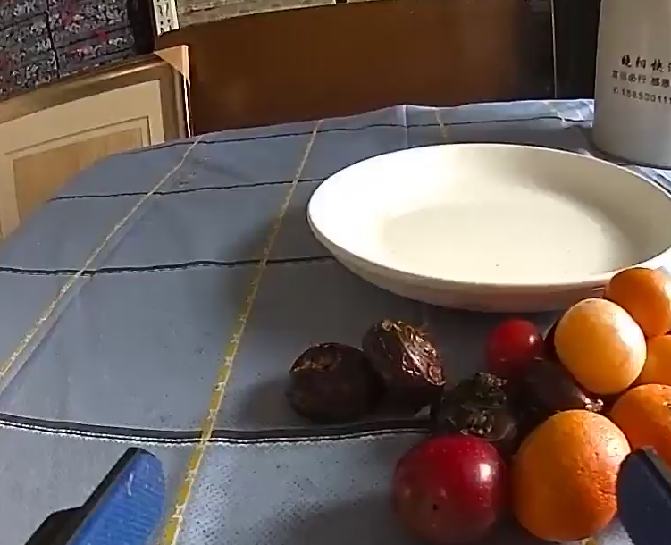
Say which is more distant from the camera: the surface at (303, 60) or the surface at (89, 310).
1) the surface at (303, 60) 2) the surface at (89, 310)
1
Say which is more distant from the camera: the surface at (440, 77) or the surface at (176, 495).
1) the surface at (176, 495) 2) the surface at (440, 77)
2
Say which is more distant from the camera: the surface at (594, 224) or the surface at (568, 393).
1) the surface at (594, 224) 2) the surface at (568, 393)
1
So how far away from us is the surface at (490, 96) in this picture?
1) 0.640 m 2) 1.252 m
2
